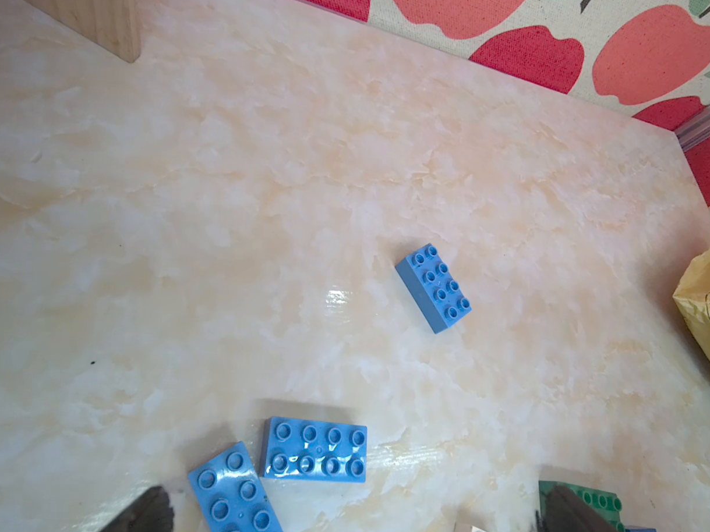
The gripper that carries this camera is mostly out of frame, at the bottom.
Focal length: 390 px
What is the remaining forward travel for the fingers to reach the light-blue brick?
about 7.2 centimetres
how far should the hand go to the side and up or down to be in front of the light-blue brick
left by 6.6 centimetres, then down by 11.3 centimetres
